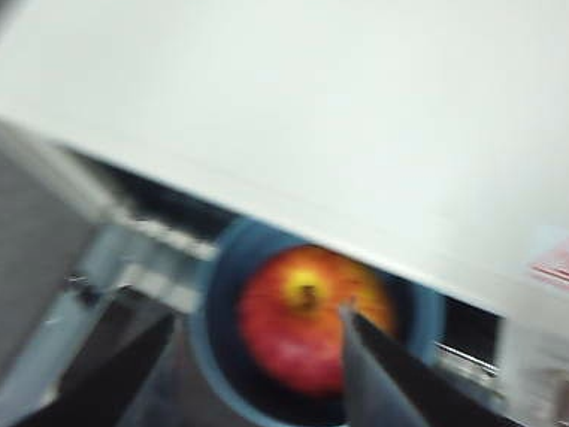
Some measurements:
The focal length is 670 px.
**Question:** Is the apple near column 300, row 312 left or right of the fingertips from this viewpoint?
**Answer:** right

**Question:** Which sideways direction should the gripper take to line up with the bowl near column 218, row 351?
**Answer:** left

